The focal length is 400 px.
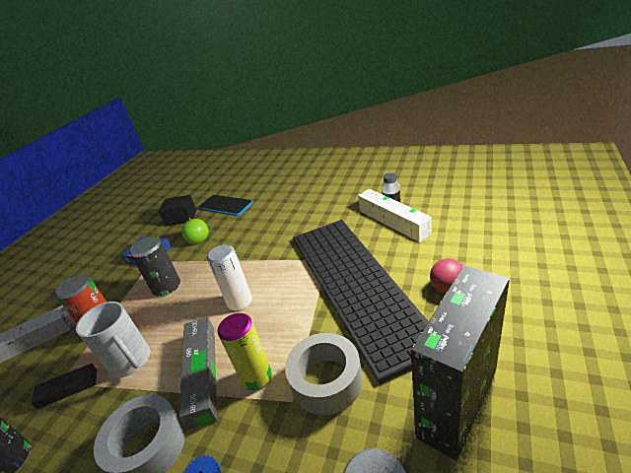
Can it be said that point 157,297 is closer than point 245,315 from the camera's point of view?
No

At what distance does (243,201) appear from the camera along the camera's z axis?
3.784 ft

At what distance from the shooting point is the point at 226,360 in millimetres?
716

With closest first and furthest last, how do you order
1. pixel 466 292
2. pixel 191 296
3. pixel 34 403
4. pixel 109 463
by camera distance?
pixel 466 292
pixel 109 463
pixel 34 403
pixel 191 296

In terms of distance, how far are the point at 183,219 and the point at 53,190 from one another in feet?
1.796

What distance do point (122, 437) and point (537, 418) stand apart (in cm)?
60.1

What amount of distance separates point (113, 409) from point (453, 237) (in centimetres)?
72.8

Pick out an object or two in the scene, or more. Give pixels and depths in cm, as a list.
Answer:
- can (245, 351): 59.6 cm
- keyboard (364, 299): 75.5 cm
- box (198, 374): 65.4 cm

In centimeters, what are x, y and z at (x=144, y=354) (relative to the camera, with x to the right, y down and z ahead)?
(-31.5, 21.7, 74.0)

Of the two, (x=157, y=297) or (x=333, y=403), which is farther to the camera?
(x=157, y=297)

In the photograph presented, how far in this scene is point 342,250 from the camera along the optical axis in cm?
88.0

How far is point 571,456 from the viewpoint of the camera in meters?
0.501

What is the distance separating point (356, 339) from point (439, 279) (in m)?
0.183

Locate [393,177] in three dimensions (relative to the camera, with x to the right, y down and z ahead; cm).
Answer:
(18.4, -13.8, 94.5)

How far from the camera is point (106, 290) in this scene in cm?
94.3

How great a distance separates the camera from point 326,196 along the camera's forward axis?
43.70 inches

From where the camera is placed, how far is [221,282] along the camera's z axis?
76.2cm

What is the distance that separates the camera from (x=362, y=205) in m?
1.000
